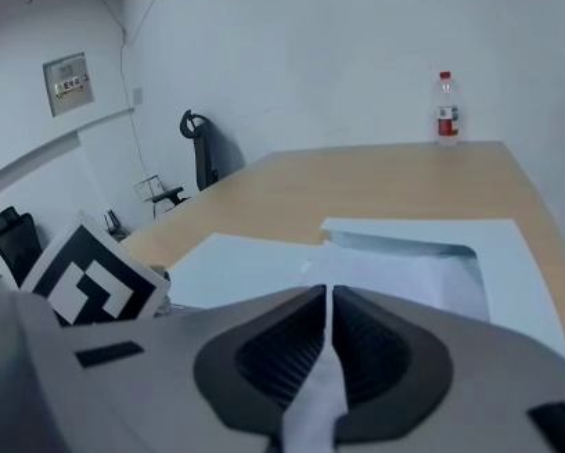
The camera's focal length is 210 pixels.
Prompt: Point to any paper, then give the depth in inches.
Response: (406, 277), 8.8 inches

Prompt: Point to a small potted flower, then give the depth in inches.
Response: The camera can't see the small potted flower from here.

